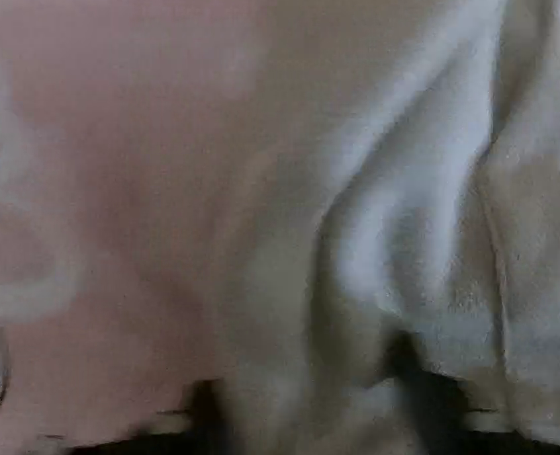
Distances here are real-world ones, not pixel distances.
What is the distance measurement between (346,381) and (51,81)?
0.458 ft

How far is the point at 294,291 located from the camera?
0.119 metres

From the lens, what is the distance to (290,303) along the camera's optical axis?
12.0 centimetres

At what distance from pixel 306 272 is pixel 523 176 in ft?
0.250

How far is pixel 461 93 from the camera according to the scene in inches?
4.25

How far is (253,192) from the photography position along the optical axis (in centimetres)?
11.5

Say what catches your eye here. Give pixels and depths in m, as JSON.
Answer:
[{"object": "cream garment", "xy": [551, 176], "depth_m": 0.113}]

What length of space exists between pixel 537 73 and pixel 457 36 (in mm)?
32

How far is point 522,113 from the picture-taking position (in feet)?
0.363

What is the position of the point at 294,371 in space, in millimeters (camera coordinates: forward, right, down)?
(124, 4, 46)

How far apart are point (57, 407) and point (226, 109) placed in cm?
13.0

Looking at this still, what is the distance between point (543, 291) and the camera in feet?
0.370

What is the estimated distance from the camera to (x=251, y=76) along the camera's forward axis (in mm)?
115

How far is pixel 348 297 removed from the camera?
117mm

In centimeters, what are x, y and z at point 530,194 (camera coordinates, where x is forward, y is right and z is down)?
(11.3, 8.0, -1.2)
